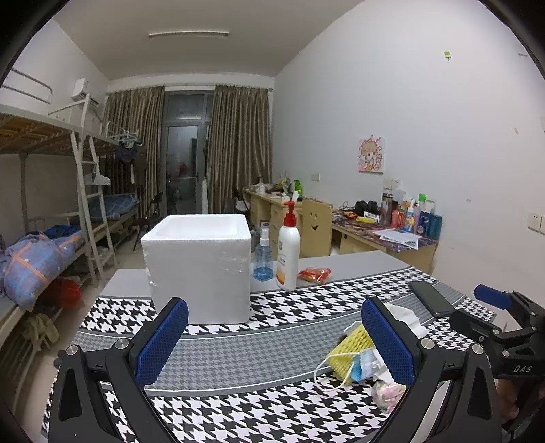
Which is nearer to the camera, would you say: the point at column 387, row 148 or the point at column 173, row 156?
Of the point at column 387, row 148 and the point at column 173, row 156, the lower depth value goes to the point at column 387, row 148.
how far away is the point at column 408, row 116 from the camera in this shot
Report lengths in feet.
Seen from the camera, the point at column 408, row 116 lies at a depth of 3.6 feet.
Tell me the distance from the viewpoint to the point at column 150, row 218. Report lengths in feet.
The distance from the camera to the point at column 150, row 218 is 8.9 feet.
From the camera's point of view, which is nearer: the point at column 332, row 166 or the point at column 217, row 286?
Comparing the point at column 332, row 166 with the point at column 217, row 286, the nearer to the camera is the point at column 217, row 286.
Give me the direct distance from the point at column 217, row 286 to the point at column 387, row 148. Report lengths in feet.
Measured in 3D, the distance from the point at column 217, row 286 to the point at column 387, row 148 is 5.3 feet.
